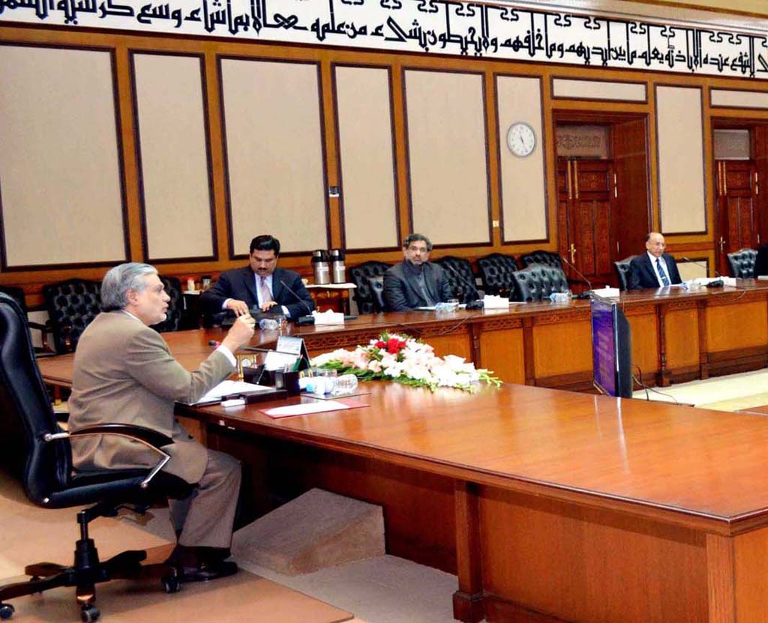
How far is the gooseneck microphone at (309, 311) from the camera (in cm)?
605.1
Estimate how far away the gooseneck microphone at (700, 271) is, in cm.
778.9
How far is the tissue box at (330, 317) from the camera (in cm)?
609.4
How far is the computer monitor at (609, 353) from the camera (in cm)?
339.6
